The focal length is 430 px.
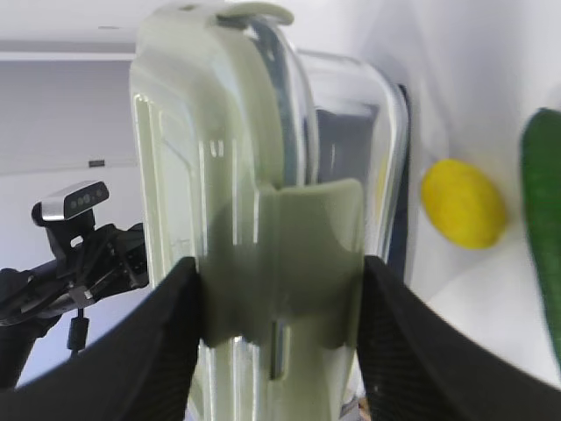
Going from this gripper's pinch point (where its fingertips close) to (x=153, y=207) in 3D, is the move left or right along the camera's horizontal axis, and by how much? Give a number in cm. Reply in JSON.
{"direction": "left", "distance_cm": 4.4}

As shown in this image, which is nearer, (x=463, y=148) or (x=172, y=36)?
(x=172, y=36)

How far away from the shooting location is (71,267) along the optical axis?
1.473ft

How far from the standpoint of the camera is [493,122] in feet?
0.975

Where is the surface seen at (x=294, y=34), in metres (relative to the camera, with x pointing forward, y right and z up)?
(0.550, 0.015, 0.204)

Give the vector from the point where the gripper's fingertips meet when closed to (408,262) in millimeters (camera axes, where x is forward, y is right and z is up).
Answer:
(276, 117, -37)

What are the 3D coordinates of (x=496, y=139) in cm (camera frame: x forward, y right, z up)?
(29.6, 14.6, 3.8)

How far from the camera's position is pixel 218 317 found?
104 millimetres

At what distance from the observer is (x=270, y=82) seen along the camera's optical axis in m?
0.083

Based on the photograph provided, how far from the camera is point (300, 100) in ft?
0.275

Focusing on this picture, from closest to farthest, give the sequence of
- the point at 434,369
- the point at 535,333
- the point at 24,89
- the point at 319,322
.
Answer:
the point at 434,369
the point at 319,322
the point at 535,333
the point at 24,89

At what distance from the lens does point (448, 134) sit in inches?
13.21

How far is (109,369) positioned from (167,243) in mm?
80

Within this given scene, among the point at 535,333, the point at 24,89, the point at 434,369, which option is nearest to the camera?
the point at 434,369

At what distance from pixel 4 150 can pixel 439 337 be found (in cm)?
136.8

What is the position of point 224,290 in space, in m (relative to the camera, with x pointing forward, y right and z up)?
(0.099, -0.013, -0.022)

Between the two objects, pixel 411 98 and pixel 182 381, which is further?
pixel 411 98

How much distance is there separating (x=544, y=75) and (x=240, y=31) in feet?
0.797

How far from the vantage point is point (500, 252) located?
0.305 metres

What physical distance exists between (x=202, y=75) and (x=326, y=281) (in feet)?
0.170

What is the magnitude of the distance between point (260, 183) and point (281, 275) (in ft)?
0.067

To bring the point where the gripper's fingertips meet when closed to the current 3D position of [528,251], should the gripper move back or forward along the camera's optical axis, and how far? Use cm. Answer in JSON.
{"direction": "forward", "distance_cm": 16.5}

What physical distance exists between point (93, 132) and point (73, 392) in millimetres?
1303

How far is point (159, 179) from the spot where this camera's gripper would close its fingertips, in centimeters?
5.4

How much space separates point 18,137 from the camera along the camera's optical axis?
3.887 ft

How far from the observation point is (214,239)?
0.096 metres

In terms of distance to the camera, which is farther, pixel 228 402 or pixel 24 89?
pixel 24 89
